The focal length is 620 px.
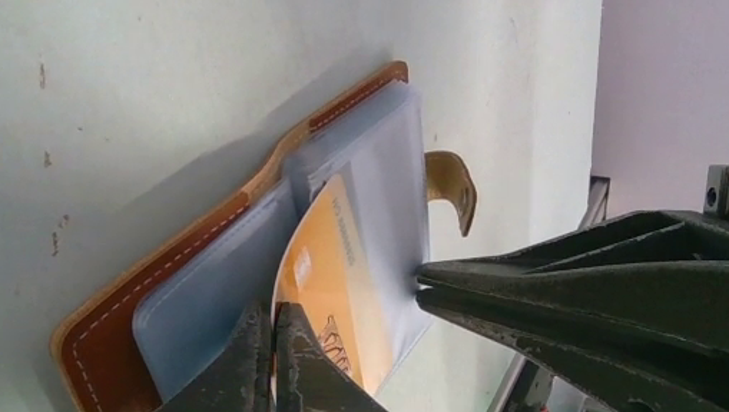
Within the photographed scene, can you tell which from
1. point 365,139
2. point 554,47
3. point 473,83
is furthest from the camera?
point 554,47

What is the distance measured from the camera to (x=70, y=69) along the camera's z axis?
0.11m

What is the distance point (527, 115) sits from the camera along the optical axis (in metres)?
0.38

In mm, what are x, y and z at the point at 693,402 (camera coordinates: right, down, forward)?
(75, 45, 149)

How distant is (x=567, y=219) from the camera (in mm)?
530

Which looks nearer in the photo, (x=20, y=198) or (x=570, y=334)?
(x=20, y=198)

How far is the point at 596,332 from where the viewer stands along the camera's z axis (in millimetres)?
173

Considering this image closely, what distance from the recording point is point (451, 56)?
0.27 metres

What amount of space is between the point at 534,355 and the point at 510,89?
19.0 cm

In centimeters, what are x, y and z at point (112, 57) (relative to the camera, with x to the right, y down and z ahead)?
(-5.0, -2.9, 11.7)

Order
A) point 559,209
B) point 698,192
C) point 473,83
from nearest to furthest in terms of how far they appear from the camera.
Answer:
point 473,83 → point 559,209 → point 698,192

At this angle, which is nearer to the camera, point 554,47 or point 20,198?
point 20,198

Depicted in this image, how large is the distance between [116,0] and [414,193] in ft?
0.38

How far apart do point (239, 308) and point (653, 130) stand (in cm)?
55.4

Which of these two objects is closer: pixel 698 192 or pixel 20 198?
pixel 20 198

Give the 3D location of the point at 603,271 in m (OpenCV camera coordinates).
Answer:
(0.062, 0.017, 0.169)

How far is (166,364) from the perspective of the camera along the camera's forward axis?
0.414 feet

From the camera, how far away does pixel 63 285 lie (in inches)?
4.49

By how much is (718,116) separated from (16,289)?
23.70 inches

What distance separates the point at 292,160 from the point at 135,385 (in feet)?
0.23

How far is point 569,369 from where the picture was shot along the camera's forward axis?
0.18 meters

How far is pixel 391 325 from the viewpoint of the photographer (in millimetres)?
206
